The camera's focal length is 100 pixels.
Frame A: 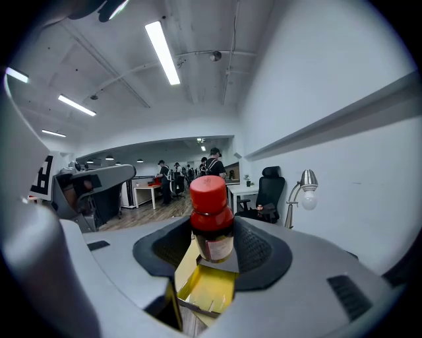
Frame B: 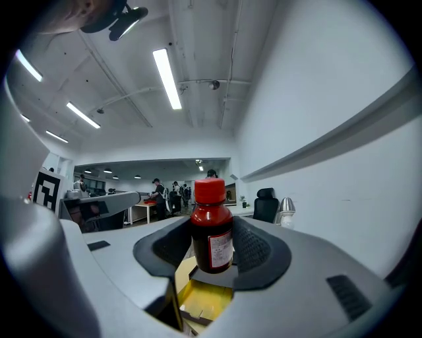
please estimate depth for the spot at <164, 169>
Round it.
Maybe 5.8m.
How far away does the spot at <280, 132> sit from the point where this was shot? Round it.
1.0m from the camera.
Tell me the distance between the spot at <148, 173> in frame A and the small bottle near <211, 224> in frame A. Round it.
approx 6.9m
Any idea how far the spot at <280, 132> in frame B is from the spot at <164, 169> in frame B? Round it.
Straight line: 6.1m.
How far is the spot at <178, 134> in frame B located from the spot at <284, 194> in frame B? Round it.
Around 3.3m.
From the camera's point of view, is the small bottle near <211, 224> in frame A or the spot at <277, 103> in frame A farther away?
The farther one is the spot at <277, 103> in frame A.
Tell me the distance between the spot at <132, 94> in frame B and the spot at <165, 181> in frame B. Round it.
It's about 5.0m.
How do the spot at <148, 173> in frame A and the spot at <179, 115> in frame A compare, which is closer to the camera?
I'd say the spot at <179, 115> in frame A.
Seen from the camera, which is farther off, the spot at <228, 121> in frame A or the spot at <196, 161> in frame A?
The spot at <196, 161> in frame A, by depth.
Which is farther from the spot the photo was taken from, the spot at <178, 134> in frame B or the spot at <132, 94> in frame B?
I'd go with the spot at <178, 134> in frame B.
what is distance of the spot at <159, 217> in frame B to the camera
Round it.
I'd say 3.4m.
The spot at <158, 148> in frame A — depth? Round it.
About 5.6m.
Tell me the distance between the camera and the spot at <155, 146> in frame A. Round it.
5.6m.
